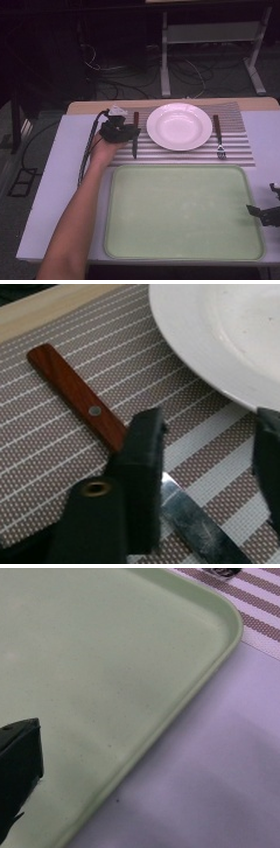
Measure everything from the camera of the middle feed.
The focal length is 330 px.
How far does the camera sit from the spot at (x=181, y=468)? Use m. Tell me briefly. In this image, the depth of the spot at (x=181, y=468) is roughly 0.158 m.
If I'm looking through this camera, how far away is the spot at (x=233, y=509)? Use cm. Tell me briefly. From where the picture was taken, the spot at (x=233, y=509) is about 14.5 cm away.
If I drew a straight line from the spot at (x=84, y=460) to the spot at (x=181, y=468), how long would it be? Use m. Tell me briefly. Taking depth into account, the spot at (x=84, y=460) and the spot at (x=181, y=468) are 0.046 m apart.
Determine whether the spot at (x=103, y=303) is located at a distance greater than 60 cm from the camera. no
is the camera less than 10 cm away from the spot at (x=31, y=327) no
